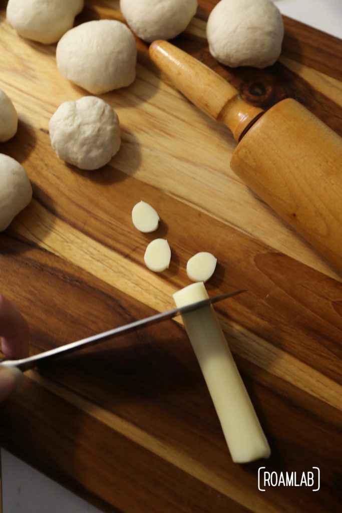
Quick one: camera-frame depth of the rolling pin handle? roughly 442 millimeters
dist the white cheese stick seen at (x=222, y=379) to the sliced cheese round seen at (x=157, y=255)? roughly 84 millimeters
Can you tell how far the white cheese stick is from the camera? roughly 393 millimeters
